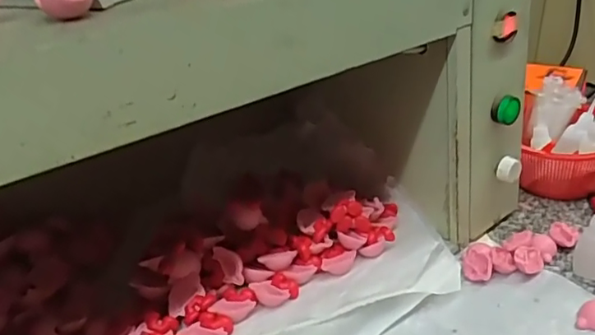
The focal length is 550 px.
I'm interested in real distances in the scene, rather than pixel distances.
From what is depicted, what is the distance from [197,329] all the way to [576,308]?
0.329 meters

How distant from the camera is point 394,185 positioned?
58.5 cm

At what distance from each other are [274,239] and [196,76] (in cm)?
24.3

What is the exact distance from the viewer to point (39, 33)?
28.8cm

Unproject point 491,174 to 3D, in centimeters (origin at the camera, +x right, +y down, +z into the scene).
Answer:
(19.9, 0.7, 54.4)

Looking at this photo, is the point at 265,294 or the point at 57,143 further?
the point at 265,294

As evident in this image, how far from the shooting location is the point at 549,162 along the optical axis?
0.582 meters

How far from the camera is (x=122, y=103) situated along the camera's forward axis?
0.979 feet

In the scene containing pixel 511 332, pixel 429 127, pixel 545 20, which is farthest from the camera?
pixel 545 20

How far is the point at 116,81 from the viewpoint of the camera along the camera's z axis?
293 mm

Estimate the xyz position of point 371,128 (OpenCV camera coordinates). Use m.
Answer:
(0.080, -0.041, 0.575)

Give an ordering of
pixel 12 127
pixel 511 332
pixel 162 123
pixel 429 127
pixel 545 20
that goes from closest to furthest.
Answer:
pixel 12 127 → pixel 162 123 → pixel 511 332 → pixel 429 127 → pixel 545 20

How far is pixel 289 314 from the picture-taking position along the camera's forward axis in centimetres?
47.3

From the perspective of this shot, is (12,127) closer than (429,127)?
Yes

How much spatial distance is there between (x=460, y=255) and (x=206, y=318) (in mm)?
258

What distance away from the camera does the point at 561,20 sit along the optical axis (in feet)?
3.186

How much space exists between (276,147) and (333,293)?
0.217m

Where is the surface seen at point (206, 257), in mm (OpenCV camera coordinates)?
(-80, 80, 504)

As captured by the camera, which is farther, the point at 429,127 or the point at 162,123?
the point at 429,127

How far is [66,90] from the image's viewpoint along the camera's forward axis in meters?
0.280

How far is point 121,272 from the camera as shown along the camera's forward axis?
0.621 m

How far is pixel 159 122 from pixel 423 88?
0.282m

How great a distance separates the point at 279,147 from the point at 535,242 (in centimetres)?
30.2
